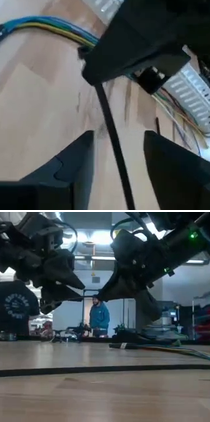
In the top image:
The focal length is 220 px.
> what is distance of point (x=187, y=1) to the camera
It's 0.124m away.
> the depth at point (x=29, y=57)?
Roughly 0.233m.
> If you measured from the camera, how much farther would point (x=189, y=119) be than point (x=197, y=23)?
It's 0.314m farther away.
> Is point (x=7, y=14) at a shallower depth than point (x=63, y=26)? (Y/N)
Y
> What's the range from the camera to point (x=151, y=143)?
0.092m or so.
